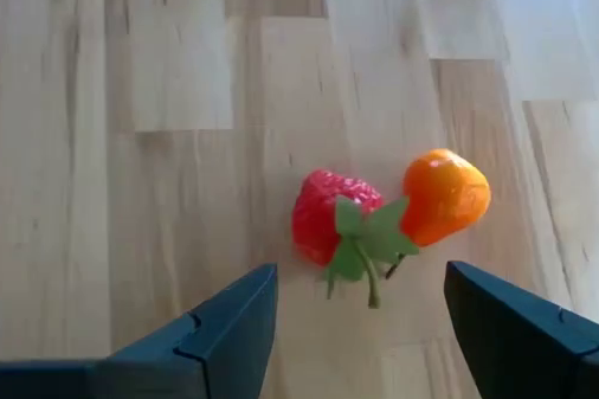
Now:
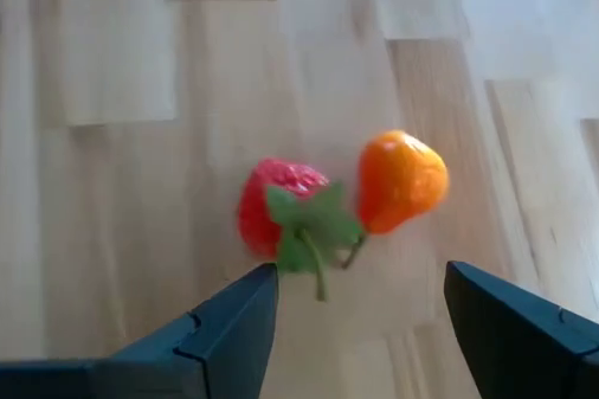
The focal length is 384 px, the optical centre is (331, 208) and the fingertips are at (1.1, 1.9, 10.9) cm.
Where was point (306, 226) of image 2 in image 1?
[358, 238]
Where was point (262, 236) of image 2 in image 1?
[318, 245]
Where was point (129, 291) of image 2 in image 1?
[187, 291]
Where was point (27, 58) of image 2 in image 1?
[101, 67]
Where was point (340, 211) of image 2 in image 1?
[393, 225]
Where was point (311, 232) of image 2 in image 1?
[364, 244]
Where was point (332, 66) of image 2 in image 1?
[379, 84]
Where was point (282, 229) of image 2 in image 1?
[339, 239]
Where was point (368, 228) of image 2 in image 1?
[413, 241]
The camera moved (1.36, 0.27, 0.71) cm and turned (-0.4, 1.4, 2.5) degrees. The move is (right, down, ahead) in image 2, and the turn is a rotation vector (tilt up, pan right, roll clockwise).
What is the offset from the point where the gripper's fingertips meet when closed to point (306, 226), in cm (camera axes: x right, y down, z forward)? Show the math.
In image 1: (358, 238)
Lens distortion: small
With the camera's turn undone = (358, 238) rotated by (0.4, -1.4, -2.5) degrees = (350, 234)
Shift in x = 350 - 306 = 44 px
Pixels from centre = 350 - 331 = 19 px
Depth = (focal length * move right - pixels from centre * move ahead) / shift = (384 * 1.36 - 19 * 0.71) / 44 = (522.24 - 13.49) / 44 = 508.75 / 44 = 11.6 cm
Right of the camera = (x - centre x) * depth / focal length = (306 - 331) * 11.6 / 384 = -0.8 cm
Down from the camera = (y - centre y) * depth / focal length = (226 - 208) * 11.6 / 384 = 0.5 cm
Offset = (right, down, depth) - fingertips = (-0.8, 0.5, 11.6) - (1.1, 1.9, 10.9) = (-1.9, -1.4, 0.7) cm
Would the fingertips close on that exact spot? maybe
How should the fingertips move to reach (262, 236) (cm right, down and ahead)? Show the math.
In image 1: (318, 245)
Lens distortion: small
With the camera's turn undone = (318, 245) rotated by (0.4, -1.4, -2.5) degrees = (310, 243)
Shift in x = 310 - 262 = 48 px
Pixels from centre = 310 - 331 = -21 px
Depth = (focal length * move right - pixels from centre * move ahead) / shift = (384 * 1.36 - (-21) * 0.71) / 48 = (522.24 - (-14.91)) / 48 = 537.15 / 48 = 11.2 cm
Right of the camera = (x - centre x) * depth / focal length = (262 - 331) * 11.2 / 384 = -2.0 cm
Down from the camera = (y - centre y) * depth / focal length = (236 - 208) * 11.2 / 384 = 0.8 cm
Offset = (right, down, depth) - fingertips = (-2.0, 0.8, 11.2) - (1.1, 1.9, 10.9) = (-3.1, -1.1, 0.3) cm
Would the fingertips close on that exact spot? maybe
